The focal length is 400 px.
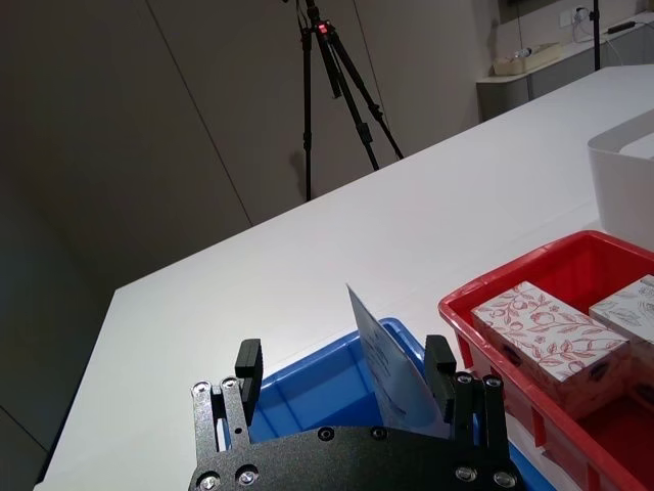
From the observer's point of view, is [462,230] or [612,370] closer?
[612,370]

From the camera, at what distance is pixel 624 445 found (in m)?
0.303

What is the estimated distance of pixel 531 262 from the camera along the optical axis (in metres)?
0.398

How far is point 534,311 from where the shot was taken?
0.339 meters

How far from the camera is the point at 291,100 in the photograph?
6.444 feet

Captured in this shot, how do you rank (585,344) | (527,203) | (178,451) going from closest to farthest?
(585,344) → (178,451) → (527,203)

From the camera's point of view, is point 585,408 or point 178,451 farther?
point 178,451

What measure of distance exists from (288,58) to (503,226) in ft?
5.184

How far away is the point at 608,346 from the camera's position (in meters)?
0.294

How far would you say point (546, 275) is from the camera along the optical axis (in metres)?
0.404

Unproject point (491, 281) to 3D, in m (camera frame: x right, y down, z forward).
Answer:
(0.161, 0.031, 0.392)

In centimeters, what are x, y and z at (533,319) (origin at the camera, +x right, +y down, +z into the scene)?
(17.3, 5.8, 33.3)

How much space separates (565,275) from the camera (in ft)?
1.347

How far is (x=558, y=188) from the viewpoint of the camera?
0.659 meters

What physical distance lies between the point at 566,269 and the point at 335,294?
0.315 metres

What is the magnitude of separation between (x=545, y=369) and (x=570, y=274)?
0.161m

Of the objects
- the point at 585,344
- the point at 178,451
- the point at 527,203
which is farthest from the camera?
the point at 527,203

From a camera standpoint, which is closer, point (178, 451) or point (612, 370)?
point (612, 370)

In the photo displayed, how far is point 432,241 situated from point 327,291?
0.605 feet

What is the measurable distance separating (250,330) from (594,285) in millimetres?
451

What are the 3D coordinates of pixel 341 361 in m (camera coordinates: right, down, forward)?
(0.014, 0.108, 0.391)

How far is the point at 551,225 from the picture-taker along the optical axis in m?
0.591

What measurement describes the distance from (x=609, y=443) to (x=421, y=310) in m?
0.252
